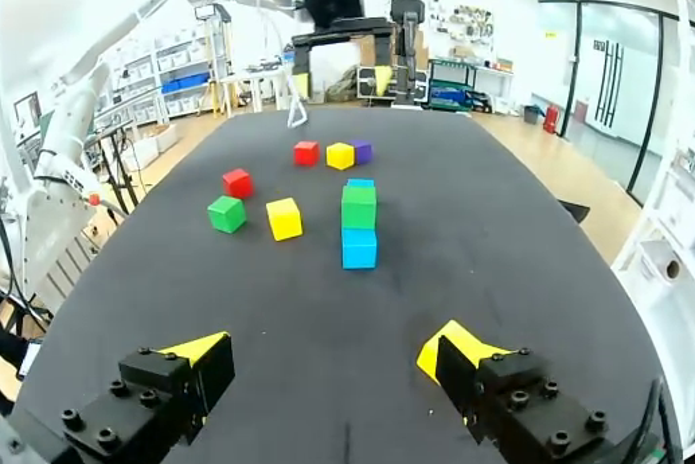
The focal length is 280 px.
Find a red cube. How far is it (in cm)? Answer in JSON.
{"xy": [238, 183], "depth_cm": 35.1}
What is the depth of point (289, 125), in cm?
60.1
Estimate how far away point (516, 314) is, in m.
0.21
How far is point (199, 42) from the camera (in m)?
3.16
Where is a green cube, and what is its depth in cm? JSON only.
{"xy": [226, 213], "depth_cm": 29.1}
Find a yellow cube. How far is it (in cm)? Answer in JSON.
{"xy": [284, 214], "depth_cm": 28.2}
